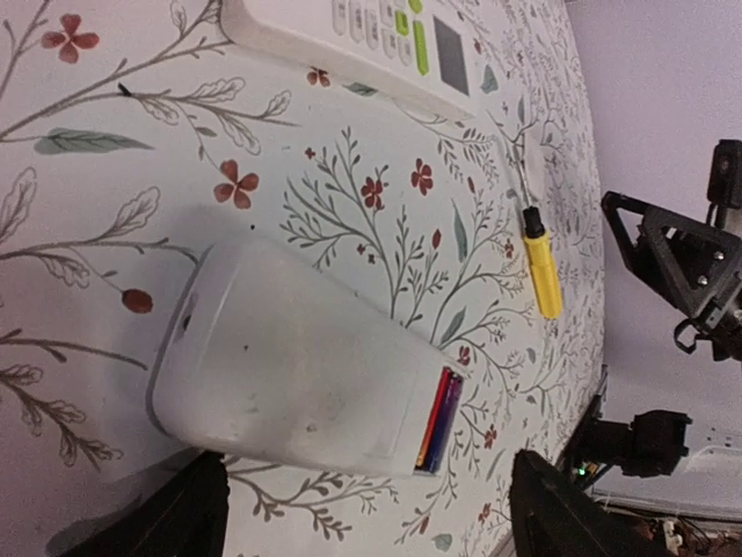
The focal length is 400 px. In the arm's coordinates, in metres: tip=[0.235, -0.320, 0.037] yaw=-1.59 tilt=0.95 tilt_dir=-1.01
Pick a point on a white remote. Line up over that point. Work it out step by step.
White remote: at (359, 37)
Going straight down, the gripper lands at: (322, 455)
Gap right in the image ~ 0.014 m
Gap up in the image ~ 0.132 m
Image right, in the arm's axes = (cos(yaw), sin(yaw)) = (cos(-1.59), sin(-1.59)) = (-0.019, -1.000)
Image up, in the arm's axes = (-sin(yaw), cos(yaw)) = (1.000, -0.019)
Move = gap right * image right + gap up * image up = 0.014 * (-0.019, -1.000) + 0.132 * (1.000, -0.019) = (0.132, -0.017) m
Goal = tip + move = (0.235, -0.320) + (0.132, -0.017) = (0.367, -0.337) m
Length of the move = sqrt(0.132**2 + (-0.017)**2) = 0.133 m
Lined up already (within 0.02 m)? 0.133 >= 0.02, so no
